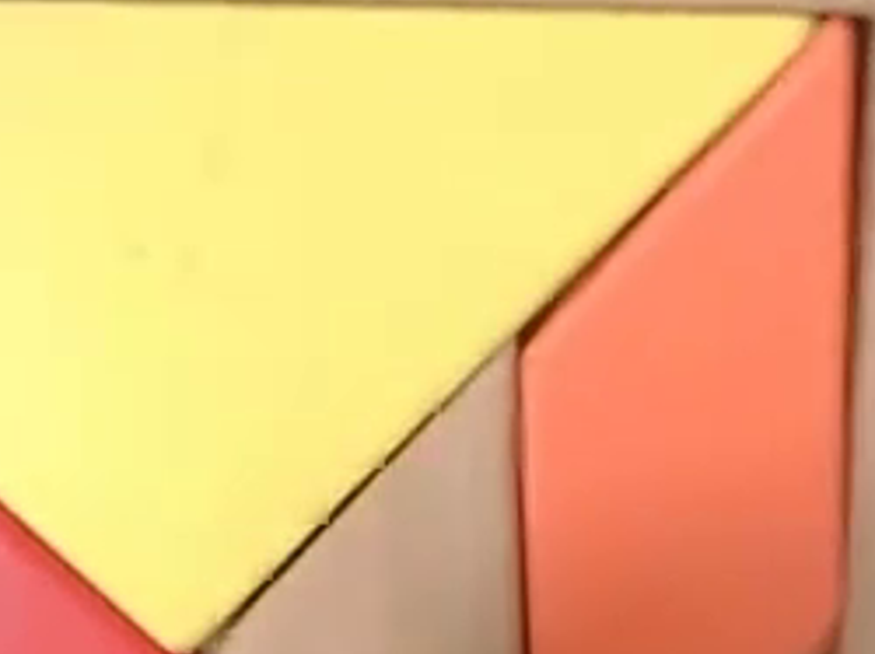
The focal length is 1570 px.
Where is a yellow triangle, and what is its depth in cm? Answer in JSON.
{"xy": [169, 260], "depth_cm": 11.7}
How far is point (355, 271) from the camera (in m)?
0.118
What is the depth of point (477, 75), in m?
0.116
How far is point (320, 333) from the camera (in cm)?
11.9
